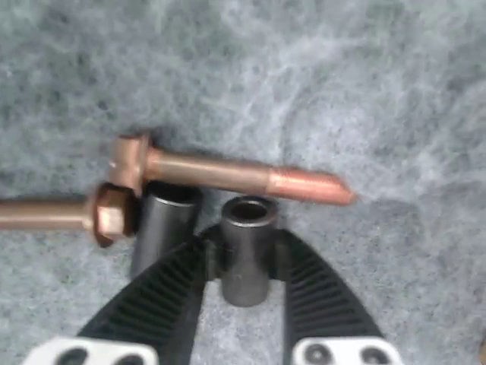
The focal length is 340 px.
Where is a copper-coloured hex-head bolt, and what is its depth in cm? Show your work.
Position in the image: (137, 163)
Endpoints: (110, 163), (331, 174)
Size in the image = √((331 - 110)² + (174 - 163)²) = 221 px
Physical size ≈ 6.9 cm
Depth = focal length · physical size / size in the image = 340 · 6.9 / 221 = 10.6 cm
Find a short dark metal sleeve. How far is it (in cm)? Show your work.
Position in the image: (171, 208)
Endpoints: (140, 228), (187, 238)
Size in the image = √((187 - 140)² + (238 - 228)²) = 48 px
Physical size ≈ 1.5 cm
Depth = focal length · physical size / size in the image = 340 · 1.5 / 48 = 10.6 cm
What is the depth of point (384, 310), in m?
0.133
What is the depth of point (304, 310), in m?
0.089
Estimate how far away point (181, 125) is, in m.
0.104
